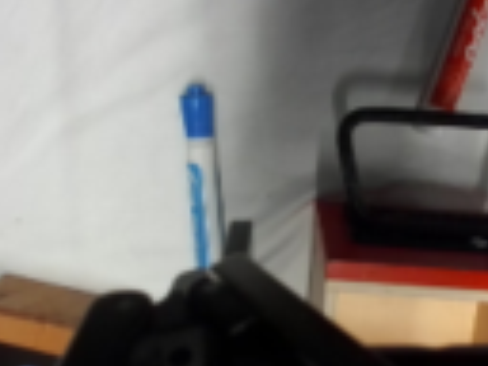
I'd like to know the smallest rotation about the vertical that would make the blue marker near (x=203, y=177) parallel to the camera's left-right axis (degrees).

85

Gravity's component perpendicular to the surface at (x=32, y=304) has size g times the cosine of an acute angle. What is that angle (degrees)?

87

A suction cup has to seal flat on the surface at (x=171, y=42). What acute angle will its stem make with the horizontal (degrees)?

90

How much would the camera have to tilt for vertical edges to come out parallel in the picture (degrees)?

74

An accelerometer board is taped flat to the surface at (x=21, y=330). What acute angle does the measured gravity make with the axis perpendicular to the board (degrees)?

3

